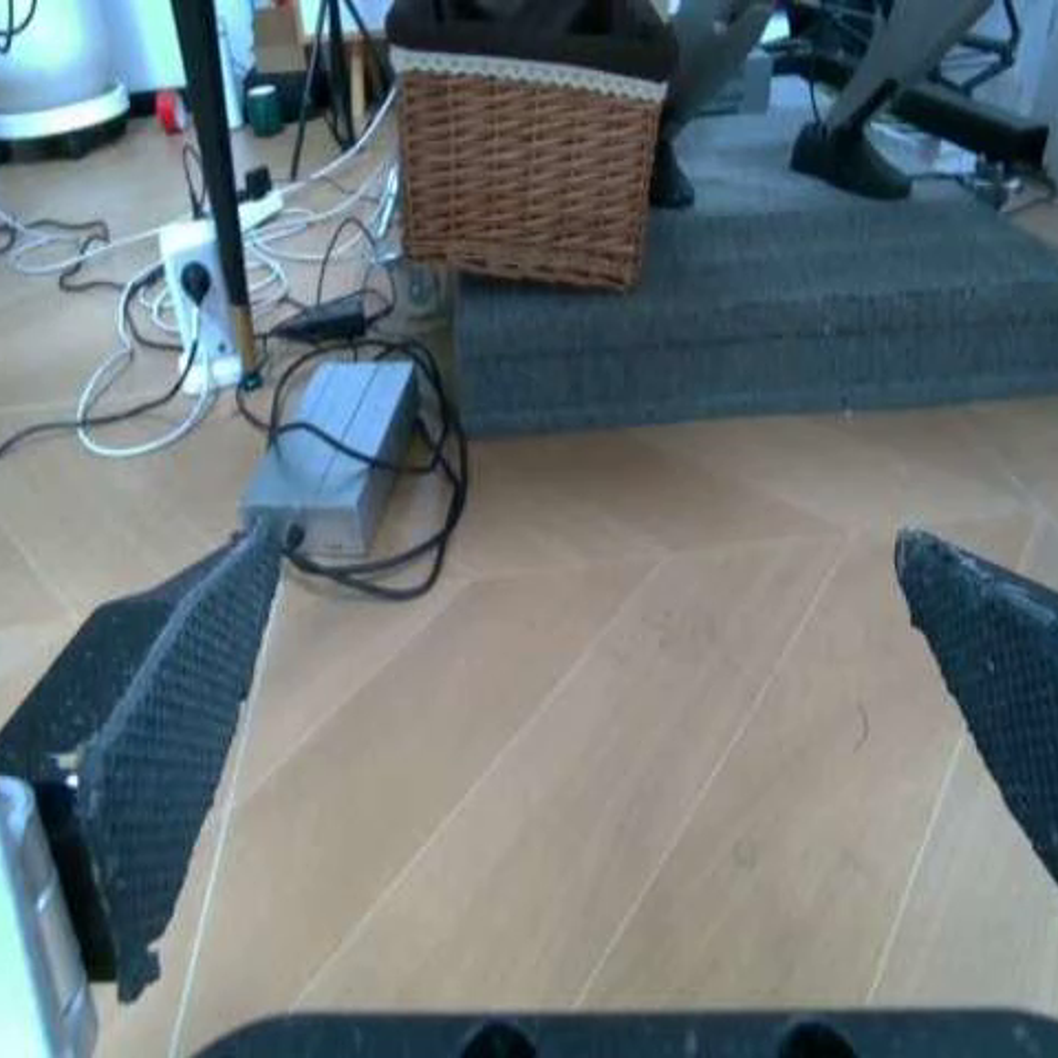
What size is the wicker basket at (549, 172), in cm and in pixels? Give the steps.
Real size ≈ 28.4 cm
Edges: (404, 155), (647, 185)
Size in the image = √((647 - 404)² + (185 - 155)²) = 245 px
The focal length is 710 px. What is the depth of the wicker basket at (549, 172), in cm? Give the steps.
Depth = focal length × real size / size in the image = 710 × 28.4 / 245 = 82.3 cm
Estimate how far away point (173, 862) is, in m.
0.09
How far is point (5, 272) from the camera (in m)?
1.42
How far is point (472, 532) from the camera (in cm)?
77.9
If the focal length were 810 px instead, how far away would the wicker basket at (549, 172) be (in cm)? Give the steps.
Depth = focal length × real size / size in the image = 810 × 28.4 / 245 = 93.9 cm
